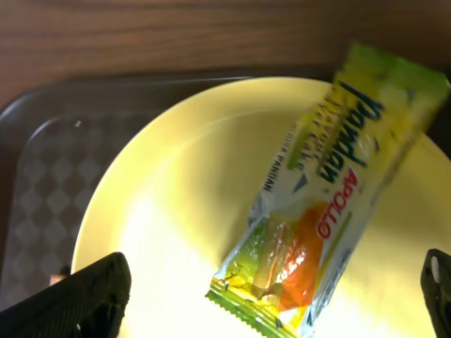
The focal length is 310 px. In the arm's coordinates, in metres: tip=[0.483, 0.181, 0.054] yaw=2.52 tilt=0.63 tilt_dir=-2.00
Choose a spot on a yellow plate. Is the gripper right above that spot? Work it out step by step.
Yellow plate: at (166, 214)
Where the gripper would land: (281, 264)
Error right in the image: about -0.062 m
Error up in the image: about 0.022 m
Image right, in the arm's axes = (cos(yaw), sin(yaw)) = (cos(2.52), sin(2.52)) = (-0.813, 0.582)
Image up, in the arm's axes = (-sin(yaw), cos(yaw)) = (-0.582, -0.813)
Move = error right * image right + error up * image up = -0.062 * (-0.813, 0.582) + 0.022 * (-0.582, -0.813) = (0.038, -0.054) m
Target = tip + move = (0.483, 0.181) + (0.038, -0.054) = (0.521, 0.127) m
Distance to move = sqrt(0.038^2 + (-0.054)^2) = 0.066 m
Lined up (within 0.02 m)? 0.066 >= 0.02, so no
